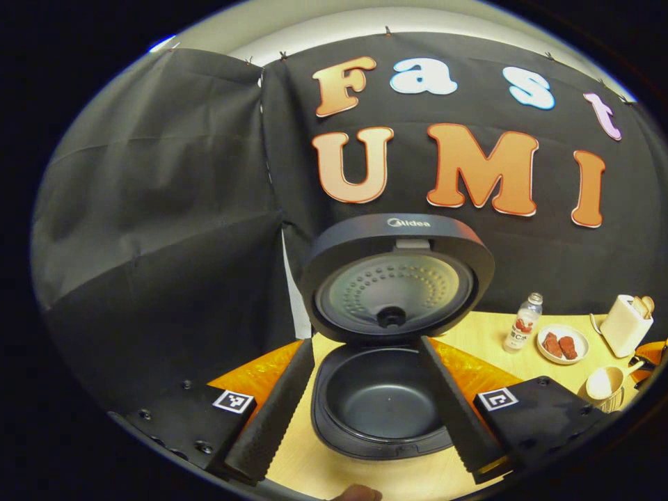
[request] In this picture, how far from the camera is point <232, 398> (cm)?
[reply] approximately 6.7 cm
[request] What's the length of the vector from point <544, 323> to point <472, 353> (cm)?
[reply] approximately 36.4 cm
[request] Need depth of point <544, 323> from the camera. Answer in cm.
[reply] approximately 47.2 cm
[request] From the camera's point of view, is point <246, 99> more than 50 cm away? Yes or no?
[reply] yes
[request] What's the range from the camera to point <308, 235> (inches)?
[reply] approximately 43.9 in
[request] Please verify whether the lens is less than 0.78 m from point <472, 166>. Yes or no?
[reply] yes
